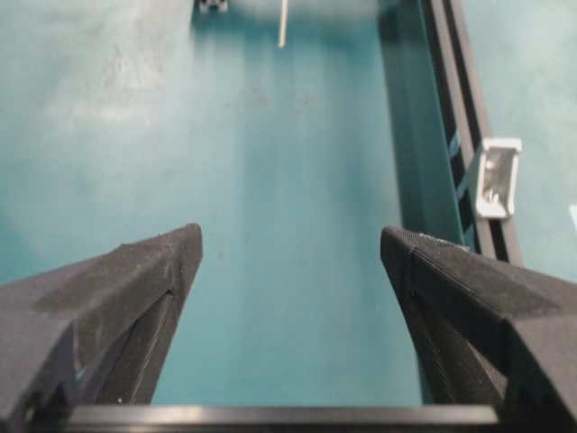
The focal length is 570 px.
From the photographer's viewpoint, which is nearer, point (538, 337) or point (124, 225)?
point (538, 337)

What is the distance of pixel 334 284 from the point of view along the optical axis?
0.302 m

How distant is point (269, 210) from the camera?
0.326 metres

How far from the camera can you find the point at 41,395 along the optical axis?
3.39 inches

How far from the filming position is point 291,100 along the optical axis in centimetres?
37.2

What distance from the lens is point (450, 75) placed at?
34.1cm

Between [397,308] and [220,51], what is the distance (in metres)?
0.214

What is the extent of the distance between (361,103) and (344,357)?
6.68 inches

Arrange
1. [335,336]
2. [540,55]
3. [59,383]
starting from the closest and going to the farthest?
[59,383] < [335,336] < [540,55]

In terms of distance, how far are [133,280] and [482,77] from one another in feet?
1.118

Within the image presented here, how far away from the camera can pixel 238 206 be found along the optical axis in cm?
32.7

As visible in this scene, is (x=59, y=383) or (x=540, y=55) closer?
(x=59, y=383)

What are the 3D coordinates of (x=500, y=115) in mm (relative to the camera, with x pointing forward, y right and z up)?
(371, 144, 63)

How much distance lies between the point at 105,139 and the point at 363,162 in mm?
158

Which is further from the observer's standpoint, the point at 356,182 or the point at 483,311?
the point at 356,182

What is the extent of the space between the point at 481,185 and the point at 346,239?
77 millimetres

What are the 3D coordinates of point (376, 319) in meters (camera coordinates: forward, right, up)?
(0.292, 0.049, -0.055)

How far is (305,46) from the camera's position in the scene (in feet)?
1.311

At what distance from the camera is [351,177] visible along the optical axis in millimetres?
340

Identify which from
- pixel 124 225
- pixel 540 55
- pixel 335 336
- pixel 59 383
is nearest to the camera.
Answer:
pixel 59 383

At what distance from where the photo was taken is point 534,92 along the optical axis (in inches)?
15.05

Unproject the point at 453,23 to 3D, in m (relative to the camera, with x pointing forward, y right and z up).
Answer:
(0.369, 0.112, 0.122)

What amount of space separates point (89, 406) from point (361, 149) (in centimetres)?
28.0
